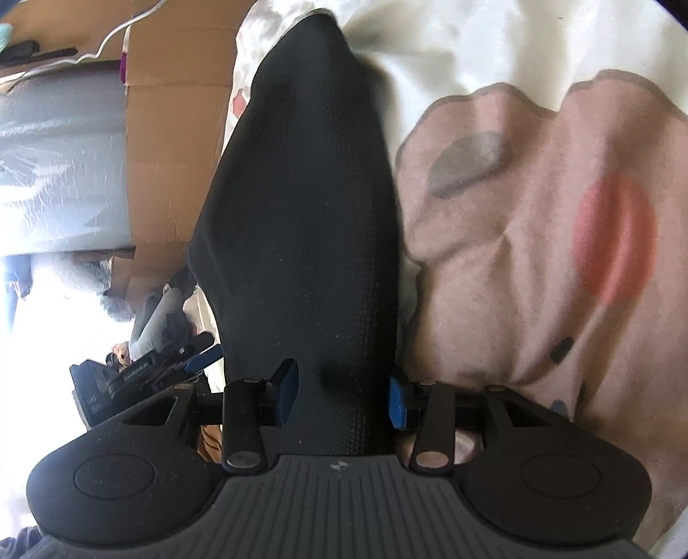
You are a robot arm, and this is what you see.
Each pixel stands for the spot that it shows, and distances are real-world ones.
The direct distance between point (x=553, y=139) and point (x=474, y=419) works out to 3 in.
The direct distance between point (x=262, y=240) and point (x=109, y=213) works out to 30 in.
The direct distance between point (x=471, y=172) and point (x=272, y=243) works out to 5 in.
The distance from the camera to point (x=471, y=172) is 4 in.
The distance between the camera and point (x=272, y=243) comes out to 7 in.
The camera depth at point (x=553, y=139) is 3 in.
